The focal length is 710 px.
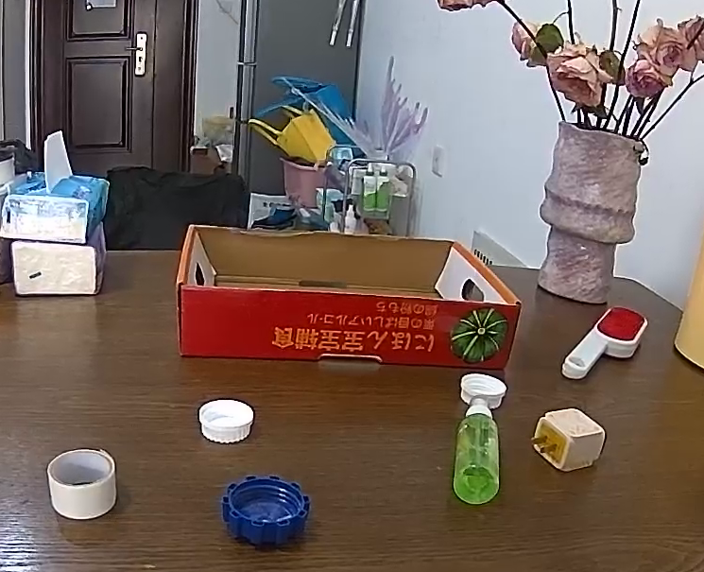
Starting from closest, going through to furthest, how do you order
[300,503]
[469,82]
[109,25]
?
[300,503] → [469,82] → [109,25]

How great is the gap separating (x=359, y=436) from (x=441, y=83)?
6.363 feet

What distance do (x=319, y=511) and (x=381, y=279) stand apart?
1.533 feet

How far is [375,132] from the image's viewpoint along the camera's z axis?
3.01m

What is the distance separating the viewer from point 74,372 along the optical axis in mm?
590

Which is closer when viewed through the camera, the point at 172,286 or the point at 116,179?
the point at 172,286

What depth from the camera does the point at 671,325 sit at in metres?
0.93

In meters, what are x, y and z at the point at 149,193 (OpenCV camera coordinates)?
(-0.601, -0.292, 2.077)

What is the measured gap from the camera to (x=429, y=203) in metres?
2.38

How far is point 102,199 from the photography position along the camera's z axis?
82.1 cm

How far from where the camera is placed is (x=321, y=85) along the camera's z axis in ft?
9.83

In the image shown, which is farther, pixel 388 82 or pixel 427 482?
pixel 388 82

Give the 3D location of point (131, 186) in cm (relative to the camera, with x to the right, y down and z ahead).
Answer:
(-65.8, -31.7, 207.8)

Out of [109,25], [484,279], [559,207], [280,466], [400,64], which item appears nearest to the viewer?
[280,466]

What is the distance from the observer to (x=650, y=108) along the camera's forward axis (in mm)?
869

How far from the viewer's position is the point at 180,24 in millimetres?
4654

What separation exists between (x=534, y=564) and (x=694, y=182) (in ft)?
2.92

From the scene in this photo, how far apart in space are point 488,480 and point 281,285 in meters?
0.45

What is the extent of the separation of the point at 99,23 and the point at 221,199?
3245 millimetres

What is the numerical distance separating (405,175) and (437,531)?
2.07 meters

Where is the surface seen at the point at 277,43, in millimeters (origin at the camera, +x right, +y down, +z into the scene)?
(-323, -1168, 3248)

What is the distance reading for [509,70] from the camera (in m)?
1.79

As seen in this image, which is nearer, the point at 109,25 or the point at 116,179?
the point at 116,179
